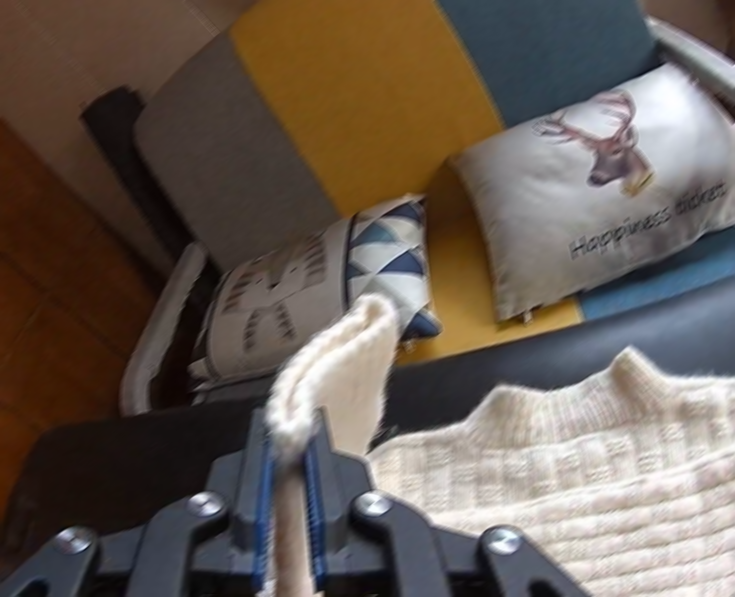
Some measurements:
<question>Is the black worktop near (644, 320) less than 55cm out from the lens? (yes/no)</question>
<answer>Yes.</answer>
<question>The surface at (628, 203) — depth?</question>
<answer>51cm.</answer>
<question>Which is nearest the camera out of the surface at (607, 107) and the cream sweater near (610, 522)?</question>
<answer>The cream sweater near (610, 522).</answer>
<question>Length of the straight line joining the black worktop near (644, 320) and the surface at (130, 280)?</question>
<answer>152cm.</answer>
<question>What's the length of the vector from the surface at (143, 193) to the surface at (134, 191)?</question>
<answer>3cm.</answer>
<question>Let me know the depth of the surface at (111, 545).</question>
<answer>6cm.</answer>
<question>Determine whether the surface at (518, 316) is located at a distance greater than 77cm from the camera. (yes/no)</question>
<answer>No.</answer>
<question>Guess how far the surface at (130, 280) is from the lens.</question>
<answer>137cm.</answer>
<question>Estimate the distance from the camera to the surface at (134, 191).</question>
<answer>99cm.</answer>
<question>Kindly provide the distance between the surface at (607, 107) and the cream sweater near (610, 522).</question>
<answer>61cm.</answer>
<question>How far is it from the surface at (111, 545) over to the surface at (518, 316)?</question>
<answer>62cm.</answer>
